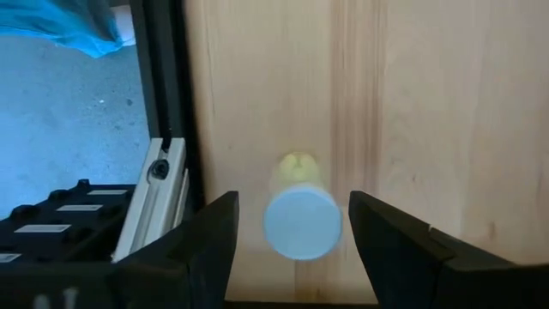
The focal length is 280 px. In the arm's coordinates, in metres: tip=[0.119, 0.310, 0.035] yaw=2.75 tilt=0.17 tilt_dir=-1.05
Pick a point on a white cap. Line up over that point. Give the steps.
White cap: at (302, 220)
Where the gripper would land: (301, 197)
Error right in the image ~ 0.001 m
Error up in the image ~ -0.001 m
Image right, in the arm's axes = (cos(yaw), sin(yaw)) = (cos(2.75), sin(2.75)) = (-0.924, 0.382)
Image up, in the arm's axes = (-sin(yaw), cos(yaw)) = (-0.382, -0.924)
Move = error right * image right + error up * image up = 0.001 * (-0.924, 0.382) + (-0.001) * (-0.382, -0.924) = (-0.001, 0.001) m
Goal = tip + move = (0.119, 0.310) + (-0.001, 0.001) = (0.118, 0.311) m
Distance to move = sqrt((-0.001)**2 + 0.001**2) = 0.001 m
Lined up before moving (within 0.02 m)? 0.001 < 0.02, so yes
